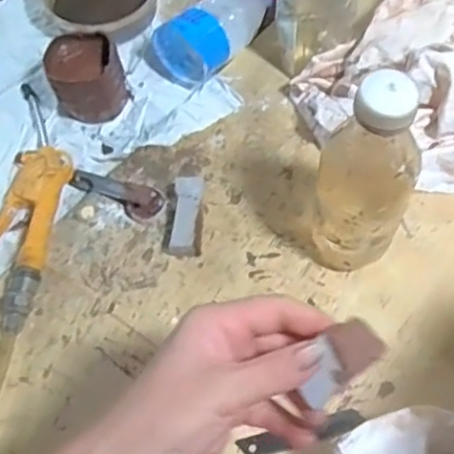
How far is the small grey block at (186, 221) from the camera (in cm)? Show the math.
Endpoints: (187, 176), (181, 257)
Actual size ≈ 7.1 cm
Size in pixels = √((187 − 181)² + (257 − 176)²) = 81 px
Focal length ≈ 640 px
Distance = focal length × actual size ÷ size in pixels = 640 × 7.1 ÷ 81 = 56.1 cm
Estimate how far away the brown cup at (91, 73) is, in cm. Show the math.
Endpoints: (86, 33), (86, 123)
Actual size ≈ 8.7 cm
Size in pixels = 123 − 33 = 90 px
Distance = focal length × actual size ÷ size in pixels = 640 × 8.7 ÷ 90 = 61.9 cm
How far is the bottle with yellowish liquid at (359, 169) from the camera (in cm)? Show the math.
Endpoints: (399, 70), (333, 269)
Actual size ≈ 15.8 cm
Size in pixels = √((399 − 333)² + (269 − 70)²) = 210 px
Distance = focal length × actual size ÷ size in pixels = 640 × 15.8 ÷ 210 = 48.2 cm
